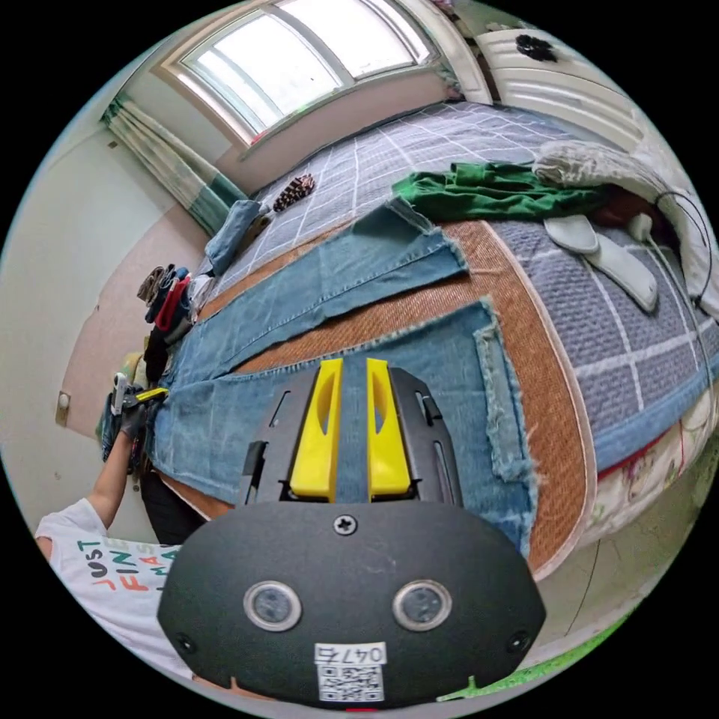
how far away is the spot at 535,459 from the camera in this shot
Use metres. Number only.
0.174
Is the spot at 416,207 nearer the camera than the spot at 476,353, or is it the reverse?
spot at 476,353
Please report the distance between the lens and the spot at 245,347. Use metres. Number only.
0.490
